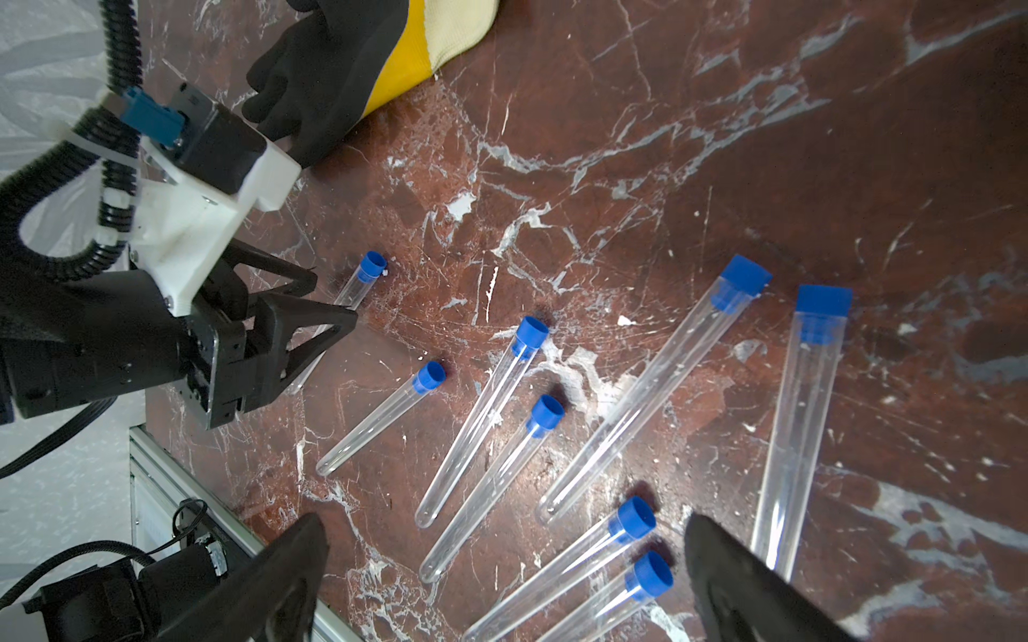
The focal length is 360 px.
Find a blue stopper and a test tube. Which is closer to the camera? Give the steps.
Blue stopper: pixel (430, 377), depth ~ 23.1 cm
Test tube: pixel (744, 277), depth ~ 14.3 cm
Compare the depths: 14.3 < 23.1
Answer: test tube
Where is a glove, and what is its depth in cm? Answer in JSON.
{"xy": [362, 50], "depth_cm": 22.4}
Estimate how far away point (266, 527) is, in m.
0.38
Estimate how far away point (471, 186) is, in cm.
22.0
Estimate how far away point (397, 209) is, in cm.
25.2
